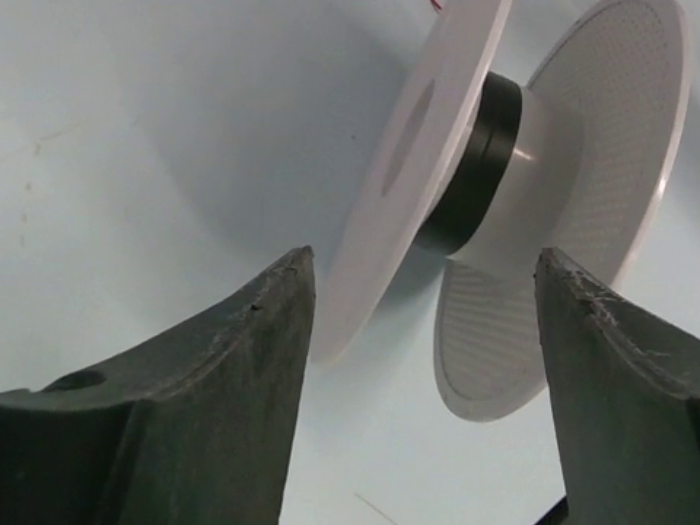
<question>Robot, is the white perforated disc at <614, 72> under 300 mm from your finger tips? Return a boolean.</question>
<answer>true</answer>
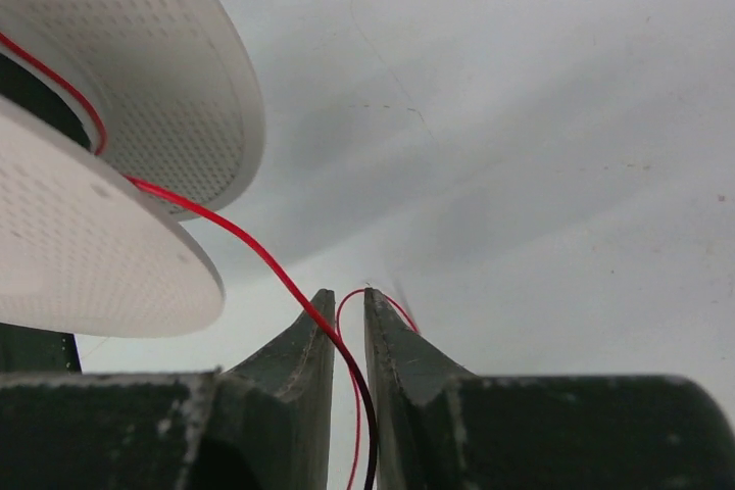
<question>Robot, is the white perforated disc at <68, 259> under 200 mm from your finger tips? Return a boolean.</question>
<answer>true</answer>
